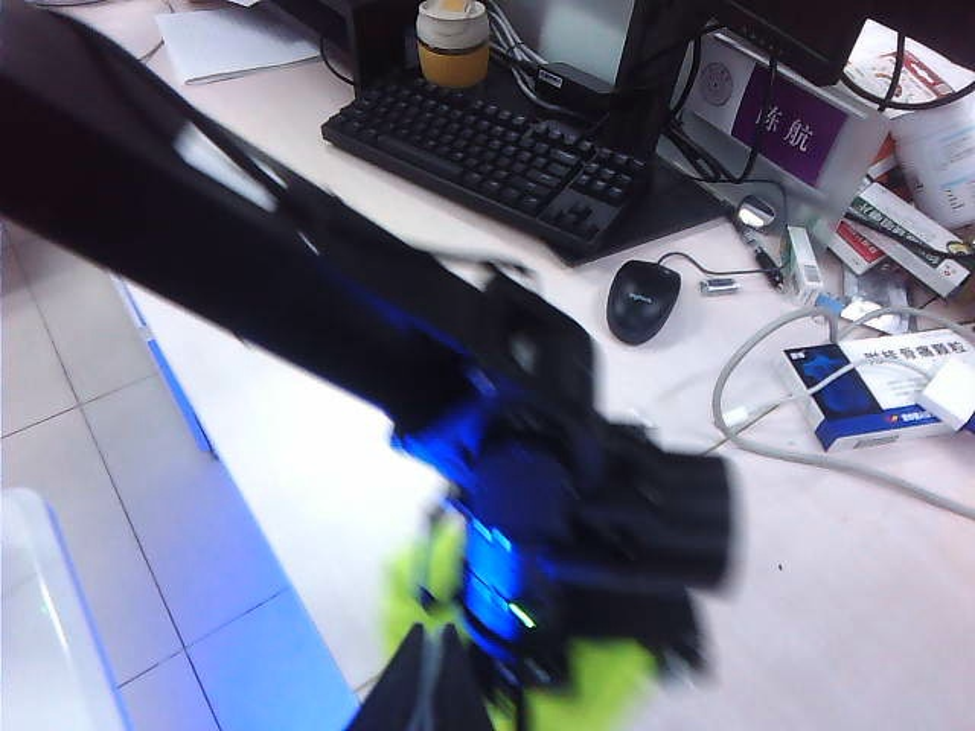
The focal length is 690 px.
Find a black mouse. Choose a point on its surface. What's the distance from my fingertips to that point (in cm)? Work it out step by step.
Where the fingertips would meet: at (431, 633), depth ≈ 9.6 cm
Black mouse: at (645, 290), depth ≈ 63.7 cm
Ahead = object depth − fingertip depth = 63.7 − 9.6 = 54.1 cm
Right of the fingertips ≈ 14.6 cm
Down from the fingertips ≈ -10.5 cm
Distance = √(ahead² + right² + down²) = √(54.1² + 14.6² + (-10.5)²) = 57.0 cm
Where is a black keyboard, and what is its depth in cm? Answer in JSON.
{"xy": [537, 175], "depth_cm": 72.9}
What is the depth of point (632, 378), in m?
0.614
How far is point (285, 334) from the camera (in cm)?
20.8
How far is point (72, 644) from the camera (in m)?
0.437
